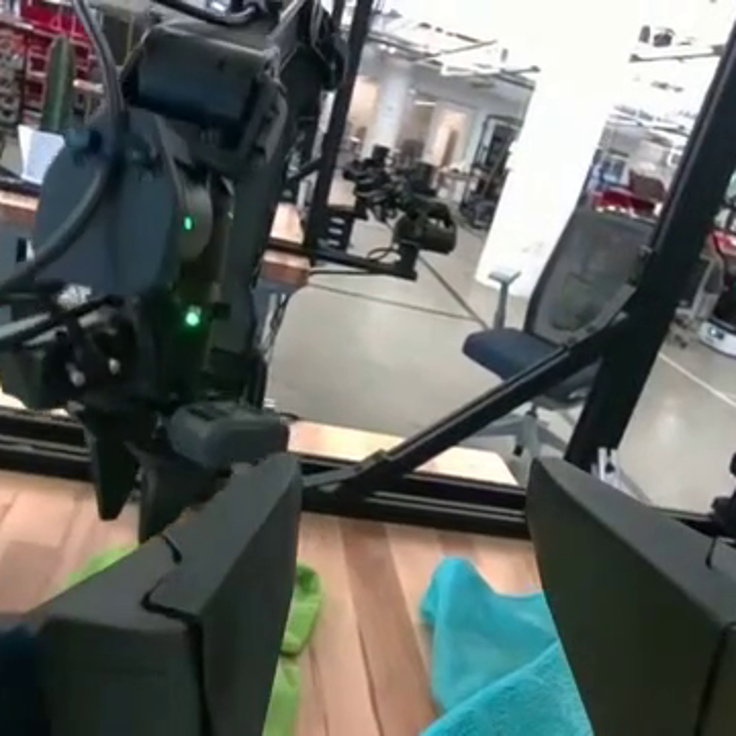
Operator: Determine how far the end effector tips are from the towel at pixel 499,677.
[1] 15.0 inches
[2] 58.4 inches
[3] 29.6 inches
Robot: 1
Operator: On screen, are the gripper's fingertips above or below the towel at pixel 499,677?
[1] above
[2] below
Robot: 1
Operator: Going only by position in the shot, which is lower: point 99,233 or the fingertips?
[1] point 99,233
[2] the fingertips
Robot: 2
